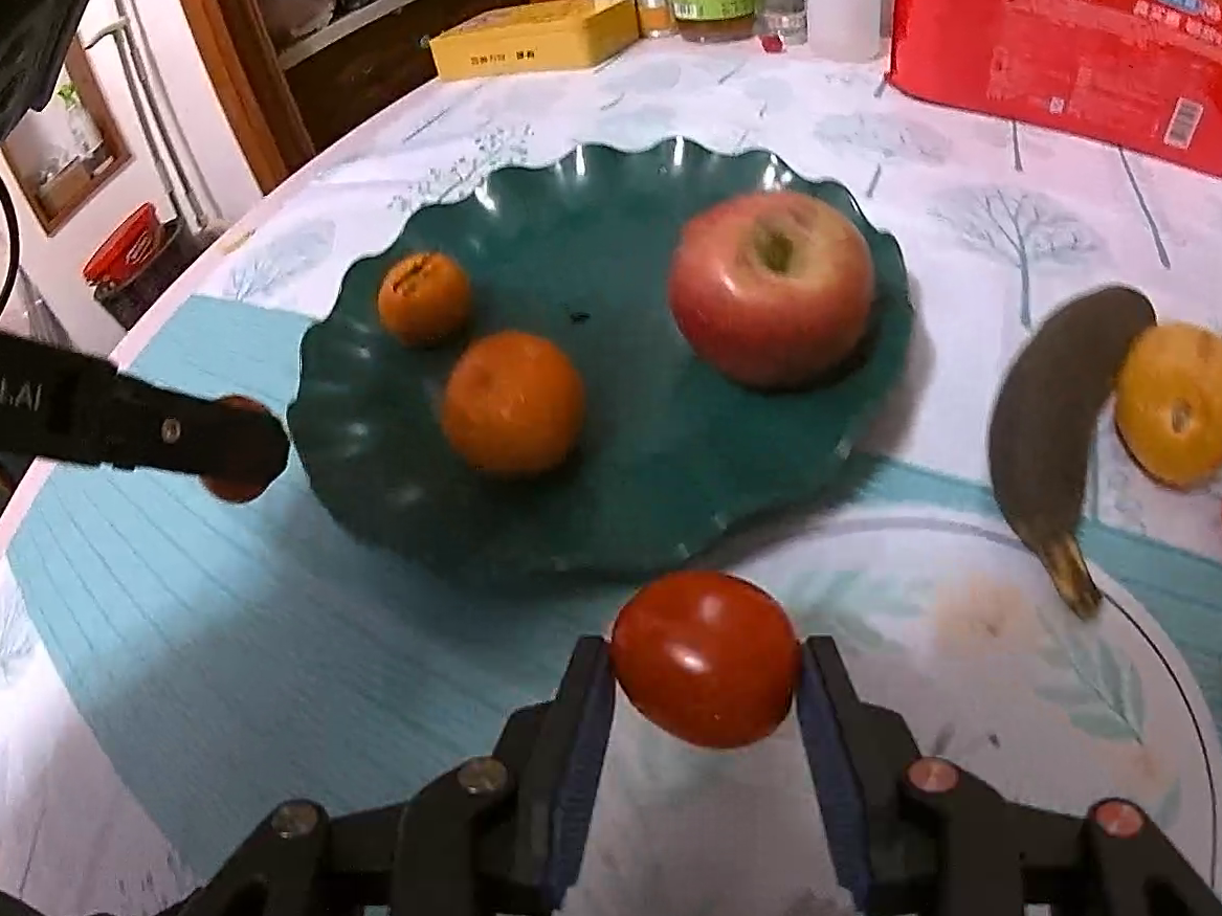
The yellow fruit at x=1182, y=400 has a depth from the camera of 16.3 cm.
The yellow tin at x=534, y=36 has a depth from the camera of 44.4 cm.
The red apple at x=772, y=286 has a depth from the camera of 17.7 cm.
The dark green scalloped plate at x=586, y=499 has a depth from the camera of 19.2 cm.
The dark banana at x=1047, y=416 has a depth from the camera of 17.6 cm.
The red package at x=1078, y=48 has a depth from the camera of 28.8 cm.
